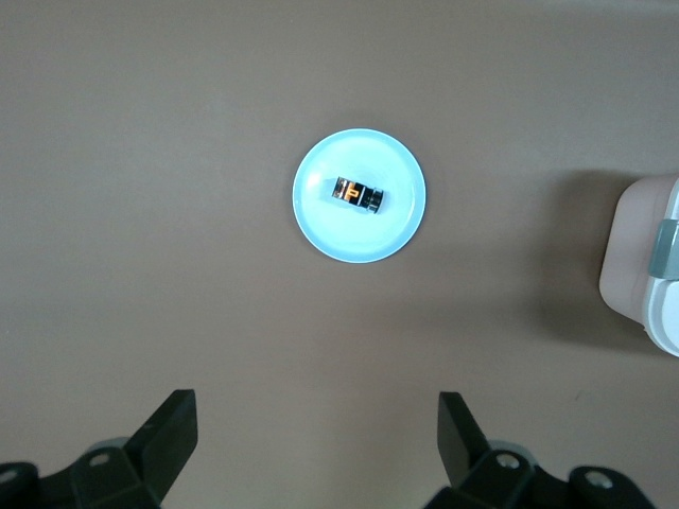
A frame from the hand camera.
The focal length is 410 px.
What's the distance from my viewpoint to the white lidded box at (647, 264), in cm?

47.2cm

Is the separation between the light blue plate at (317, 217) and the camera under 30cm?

no

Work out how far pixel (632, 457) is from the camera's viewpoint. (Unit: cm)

63.8cm

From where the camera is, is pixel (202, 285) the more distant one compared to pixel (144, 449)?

yes

